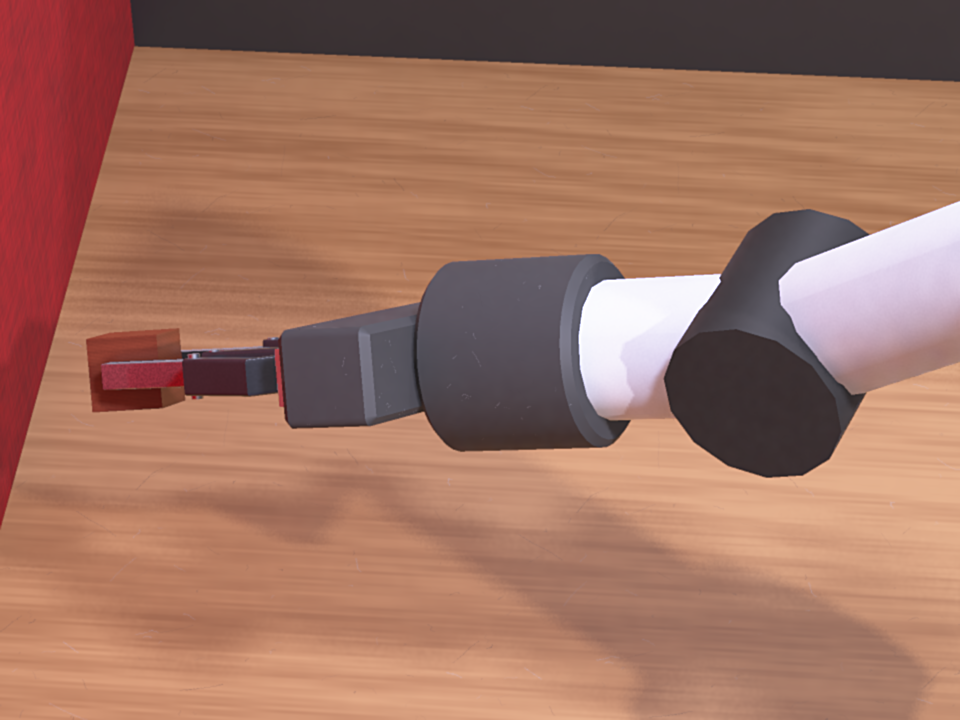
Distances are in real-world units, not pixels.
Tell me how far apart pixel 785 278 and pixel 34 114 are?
45.9 cm

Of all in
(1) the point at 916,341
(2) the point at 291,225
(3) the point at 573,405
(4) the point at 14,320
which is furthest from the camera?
(2) the point at 291,225

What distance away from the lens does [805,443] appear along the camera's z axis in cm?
118.0

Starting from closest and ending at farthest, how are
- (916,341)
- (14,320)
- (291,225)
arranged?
(916,341)
(14,320)
(291,225)

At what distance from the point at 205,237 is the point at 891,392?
33.9 cm

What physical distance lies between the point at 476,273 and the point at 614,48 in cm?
50.7

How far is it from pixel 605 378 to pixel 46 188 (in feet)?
1.384

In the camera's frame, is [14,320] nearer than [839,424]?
No

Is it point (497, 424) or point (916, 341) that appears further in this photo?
point (497, 424)

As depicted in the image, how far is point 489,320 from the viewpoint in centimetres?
121.8

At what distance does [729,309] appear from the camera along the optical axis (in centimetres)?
117.3

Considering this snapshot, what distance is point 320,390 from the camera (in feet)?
3.968

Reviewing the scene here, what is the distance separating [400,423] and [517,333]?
12.80 inches

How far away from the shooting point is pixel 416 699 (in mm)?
1404

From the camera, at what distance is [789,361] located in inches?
45.64

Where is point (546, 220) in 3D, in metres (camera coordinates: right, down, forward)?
(0.032, -0.067, 1.638)

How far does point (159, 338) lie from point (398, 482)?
0.223 meters

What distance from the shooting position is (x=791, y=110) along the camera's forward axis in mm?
1701

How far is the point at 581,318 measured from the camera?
3.984ft

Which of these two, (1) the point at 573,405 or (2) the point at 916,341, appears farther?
(1) the point at 573,405

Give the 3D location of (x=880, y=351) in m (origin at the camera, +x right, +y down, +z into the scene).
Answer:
(0.135, -0.003, 1.140)

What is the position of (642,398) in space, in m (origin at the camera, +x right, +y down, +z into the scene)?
(0.058, 0.014, 1.209)

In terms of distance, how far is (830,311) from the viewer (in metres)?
1.148
